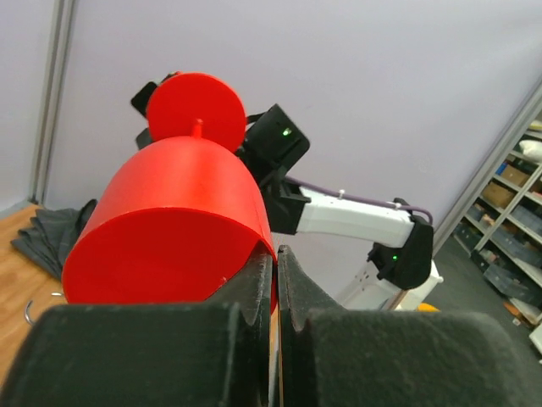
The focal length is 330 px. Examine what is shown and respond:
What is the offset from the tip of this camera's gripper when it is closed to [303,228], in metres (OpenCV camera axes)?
(0.039, 0.012, 0.315)

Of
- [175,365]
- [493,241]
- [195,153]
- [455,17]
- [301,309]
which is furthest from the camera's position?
[493,241]

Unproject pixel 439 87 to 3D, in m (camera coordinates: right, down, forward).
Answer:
(0.366, -0.266, 0.736)

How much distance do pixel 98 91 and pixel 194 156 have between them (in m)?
0.805

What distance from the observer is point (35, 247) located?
0.713 metres

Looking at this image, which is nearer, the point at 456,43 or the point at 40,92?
the point at 456,43

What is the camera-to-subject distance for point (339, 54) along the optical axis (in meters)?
0.725

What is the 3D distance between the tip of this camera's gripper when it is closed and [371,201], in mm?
395

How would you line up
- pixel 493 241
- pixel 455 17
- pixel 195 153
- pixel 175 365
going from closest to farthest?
pixel 175 365, pixel 195 153, pixel 455 17, pixel 493 241

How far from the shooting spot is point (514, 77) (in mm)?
718

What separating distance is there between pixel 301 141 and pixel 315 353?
1.301ft

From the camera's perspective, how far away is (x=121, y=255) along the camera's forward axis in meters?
0.147

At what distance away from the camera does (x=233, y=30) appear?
0.722m

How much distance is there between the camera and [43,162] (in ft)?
2.811

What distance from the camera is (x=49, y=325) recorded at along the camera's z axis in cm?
3.3

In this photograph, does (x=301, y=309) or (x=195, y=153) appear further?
(x=195, y=153)

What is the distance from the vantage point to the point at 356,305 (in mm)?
575

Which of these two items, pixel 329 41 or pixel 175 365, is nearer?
pixel 175 365

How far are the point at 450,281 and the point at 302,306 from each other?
14.819 ft

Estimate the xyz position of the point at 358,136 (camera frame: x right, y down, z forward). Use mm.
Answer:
(197, -166, 790)

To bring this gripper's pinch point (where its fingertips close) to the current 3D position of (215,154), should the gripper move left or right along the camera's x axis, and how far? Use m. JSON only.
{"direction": "left", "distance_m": 0.027}

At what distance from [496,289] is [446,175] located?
4.505 meters

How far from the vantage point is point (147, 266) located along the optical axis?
0.156 metres

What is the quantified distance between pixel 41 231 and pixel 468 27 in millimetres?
1037

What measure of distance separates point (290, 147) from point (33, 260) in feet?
2.069

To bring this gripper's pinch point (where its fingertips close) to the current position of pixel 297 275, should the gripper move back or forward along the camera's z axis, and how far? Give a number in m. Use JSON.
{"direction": "back", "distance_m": 0.049}

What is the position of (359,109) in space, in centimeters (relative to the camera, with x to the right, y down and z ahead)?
(19.3, -22.4, 76.6)
